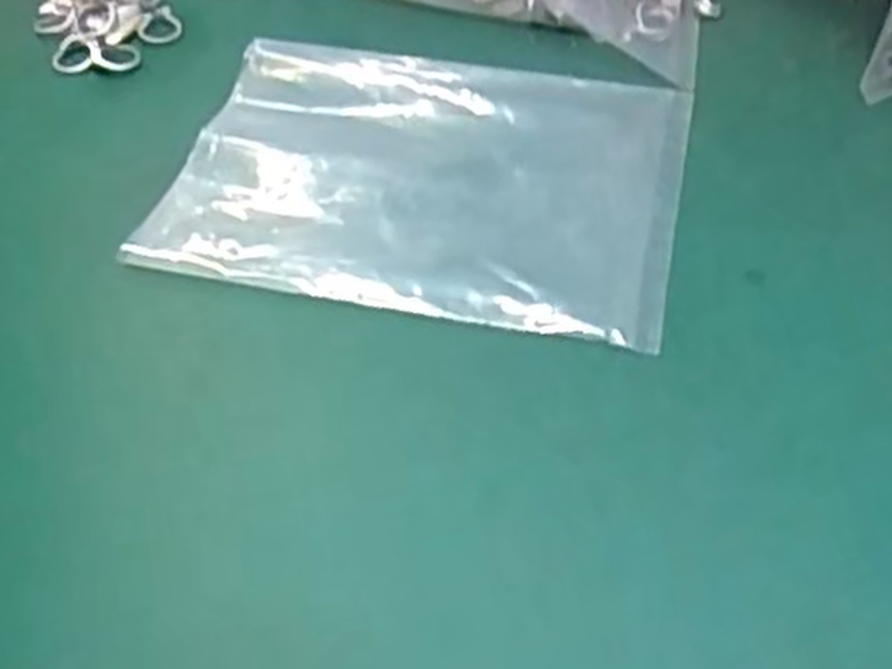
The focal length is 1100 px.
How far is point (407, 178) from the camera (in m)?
0.433
